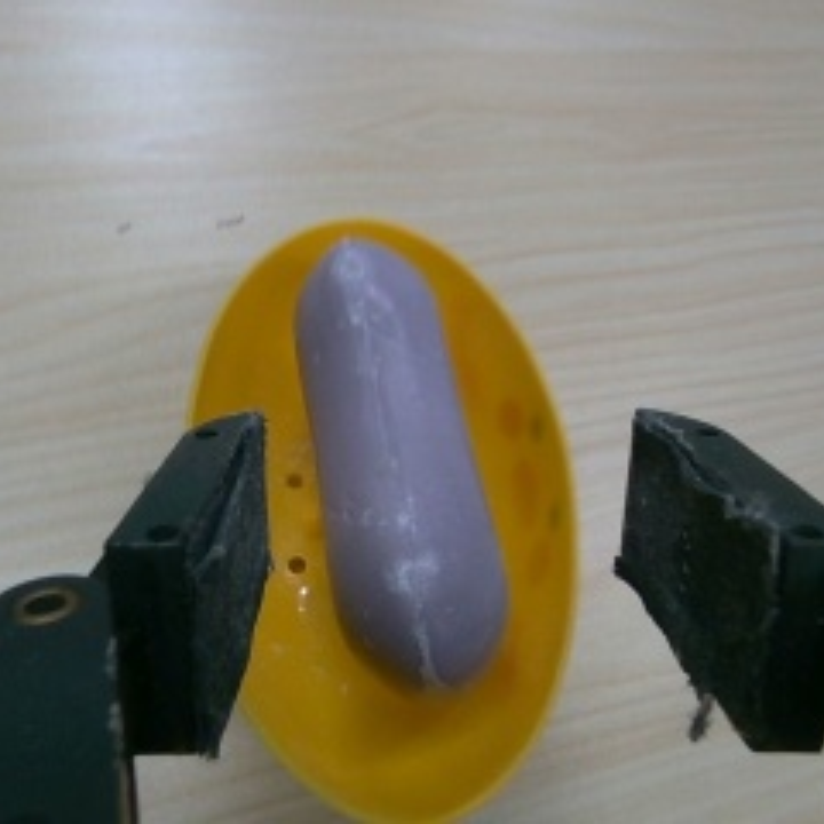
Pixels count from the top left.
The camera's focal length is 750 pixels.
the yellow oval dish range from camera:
6.3 inches.
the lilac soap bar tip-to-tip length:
3.5 inches.
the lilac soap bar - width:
1.2 inches.
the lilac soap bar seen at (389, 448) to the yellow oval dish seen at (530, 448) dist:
1.4 inches.
